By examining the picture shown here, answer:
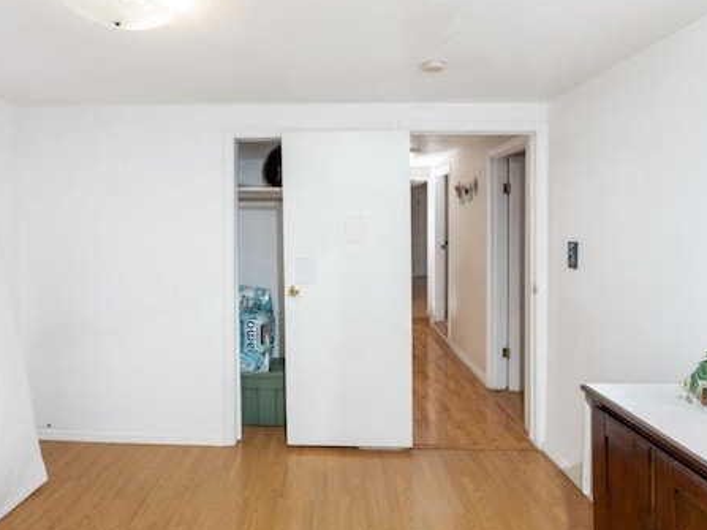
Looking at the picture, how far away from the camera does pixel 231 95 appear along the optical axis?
9.35 ft

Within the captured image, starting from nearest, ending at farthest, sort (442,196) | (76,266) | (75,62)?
1. (75,62)
2. (76,266)
3. (442,196)

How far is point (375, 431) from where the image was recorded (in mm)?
3232

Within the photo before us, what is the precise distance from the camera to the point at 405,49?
2171 millimetres

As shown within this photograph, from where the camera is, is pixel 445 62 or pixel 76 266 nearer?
pixel 445 62

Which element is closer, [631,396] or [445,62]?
[631,396]

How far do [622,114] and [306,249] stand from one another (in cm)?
178

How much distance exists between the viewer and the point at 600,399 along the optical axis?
5.62 ft

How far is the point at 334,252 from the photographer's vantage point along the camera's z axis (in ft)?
10.3

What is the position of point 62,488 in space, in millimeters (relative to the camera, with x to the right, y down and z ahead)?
(-1583, 1210, 2601)

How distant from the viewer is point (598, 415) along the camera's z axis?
1.75m

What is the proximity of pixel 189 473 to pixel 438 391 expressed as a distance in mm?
2286

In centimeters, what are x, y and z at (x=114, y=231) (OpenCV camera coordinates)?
(-155, -22, 308)

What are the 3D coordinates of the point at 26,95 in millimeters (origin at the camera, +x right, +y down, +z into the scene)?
(-1934, -1000, 2706)

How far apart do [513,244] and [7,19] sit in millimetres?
3840

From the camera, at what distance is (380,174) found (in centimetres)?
312

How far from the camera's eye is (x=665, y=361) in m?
2.20

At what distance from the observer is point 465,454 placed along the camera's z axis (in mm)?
3226

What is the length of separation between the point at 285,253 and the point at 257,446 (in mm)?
1259

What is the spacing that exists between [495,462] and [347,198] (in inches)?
71.2

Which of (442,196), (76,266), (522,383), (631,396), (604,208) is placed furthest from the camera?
(442,196)

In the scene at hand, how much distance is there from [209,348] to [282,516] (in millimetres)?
1127

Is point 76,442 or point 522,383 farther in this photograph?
point 522,383
